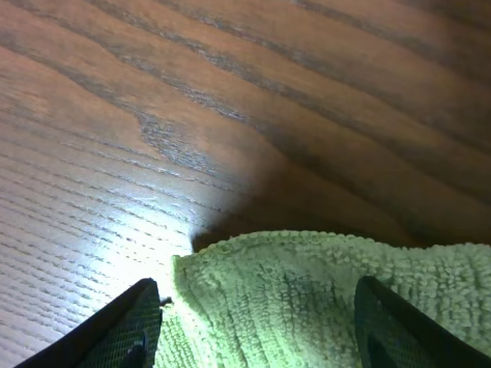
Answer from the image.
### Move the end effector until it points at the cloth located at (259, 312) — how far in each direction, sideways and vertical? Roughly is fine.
right 0 centimetres, down 1 centimetre

